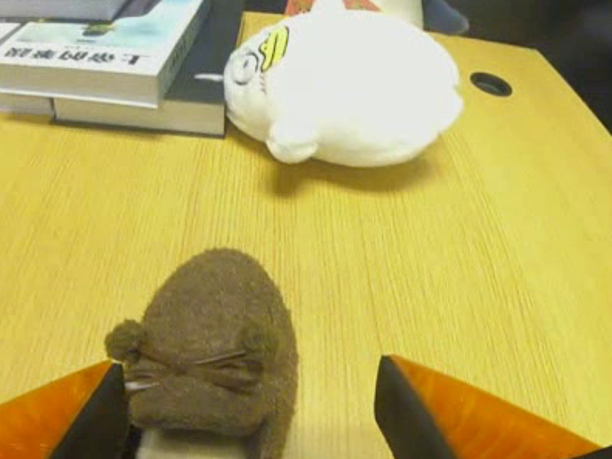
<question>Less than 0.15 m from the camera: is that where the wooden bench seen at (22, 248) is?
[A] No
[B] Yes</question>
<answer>A</answer>
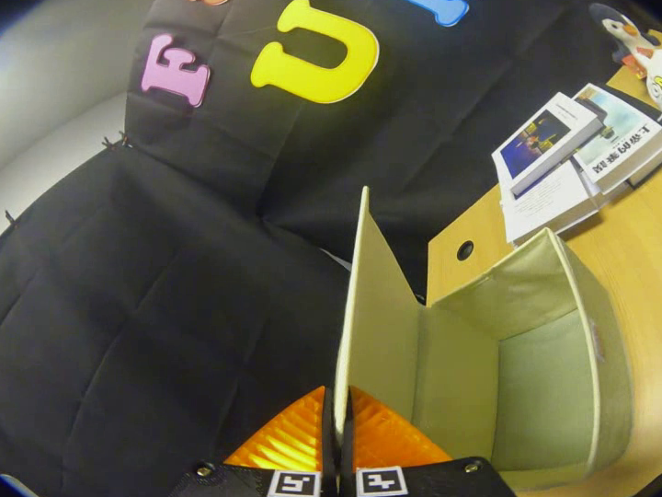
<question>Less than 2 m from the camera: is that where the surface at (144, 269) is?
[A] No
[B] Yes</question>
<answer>B</answer>
